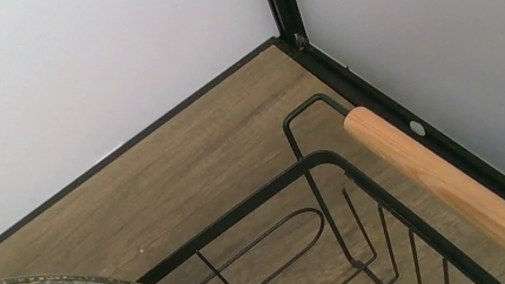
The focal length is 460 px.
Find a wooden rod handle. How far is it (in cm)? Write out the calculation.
Position in the image: (464, 201)
Edges: (466, 218), (487, 189)
Span in pixels = √((487 - 466)² + (218 - 189)²) = 36 px
Physical span ≈ 1.7 cm
Depth = focal length × physical span / span in pixels = 460 × 1.7 / 36 = 21.7 cm
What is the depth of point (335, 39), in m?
0.615
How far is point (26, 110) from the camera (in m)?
0.594
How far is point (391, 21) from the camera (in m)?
0.475
